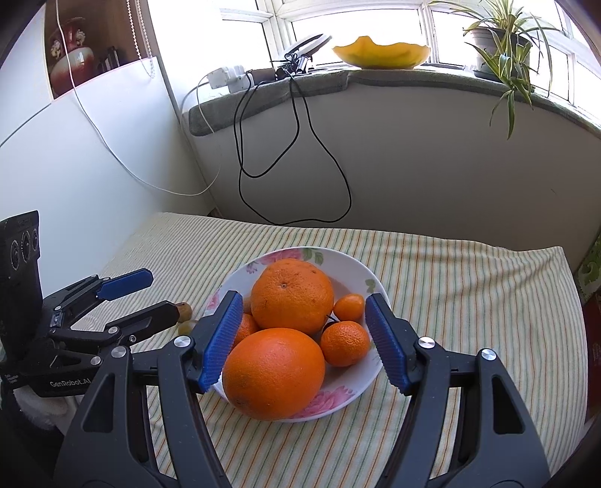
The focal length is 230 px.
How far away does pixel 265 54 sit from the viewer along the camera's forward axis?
33.98 inches

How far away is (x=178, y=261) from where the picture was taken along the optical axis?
0.33 m

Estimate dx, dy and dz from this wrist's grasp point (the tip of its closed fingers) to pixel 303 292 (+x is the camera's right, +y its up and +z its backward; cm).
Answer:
(0.0, -0.6, -4.7)

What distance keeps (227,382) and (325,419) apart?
92 millimetres

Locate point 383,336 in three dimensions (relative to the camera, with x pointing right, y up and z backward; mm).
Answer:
(34, -42, -86)

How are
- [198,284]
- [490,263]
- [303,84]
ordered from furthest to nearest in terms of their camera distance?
[303,84] → [198,284] → [490,263]

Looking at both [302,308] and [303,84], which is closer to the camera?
[302,308]

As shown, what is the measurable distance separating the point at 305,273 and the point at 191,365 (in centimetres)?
13.2

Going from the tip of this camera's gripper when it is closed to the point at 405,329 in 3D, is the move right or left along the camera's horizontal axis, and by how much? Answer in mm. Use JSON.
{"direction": "right", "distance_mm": 41}

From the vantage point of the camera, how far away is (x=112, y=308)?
0.28 metres

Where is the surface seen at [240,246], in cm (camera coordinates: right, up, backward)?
(-9.0, -1.4, -32.7)

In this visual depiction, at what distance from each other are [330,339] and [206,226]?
31.6cm

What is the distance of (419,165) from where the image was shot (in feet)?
1.25

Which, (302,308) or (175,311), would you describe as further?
(302,308)

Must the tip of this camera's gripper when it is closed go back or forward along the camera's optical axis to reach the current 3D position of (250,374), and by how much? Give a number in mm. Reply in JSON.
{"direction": "back", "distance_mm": 18}

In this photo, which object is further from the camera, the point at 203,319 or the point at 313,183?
the point at 313,183

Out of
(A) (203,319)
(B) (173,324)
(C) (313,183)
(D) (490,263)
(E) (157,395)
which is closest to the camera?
(A) (203,319)

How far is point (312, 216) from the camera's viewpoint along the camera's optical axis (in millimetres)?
566

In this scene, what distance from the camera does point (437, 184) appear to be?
15.22 inches

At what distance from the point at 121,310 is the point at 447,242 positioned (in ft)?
1.58

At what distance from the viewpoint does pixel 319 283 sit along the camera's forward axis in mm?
188

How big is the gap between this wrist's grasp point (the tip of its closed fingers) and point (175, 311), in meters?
0.09

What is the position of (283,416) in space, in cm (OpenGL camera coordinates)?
(-1.1, -10.7, -10.7)

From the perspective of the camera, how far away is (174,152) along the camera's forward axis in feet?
1.73

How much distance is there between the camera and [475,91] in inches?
9.41

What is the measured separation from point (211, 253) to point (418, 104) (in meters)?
0.41

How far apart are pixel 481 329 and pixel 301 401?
0.18 meters
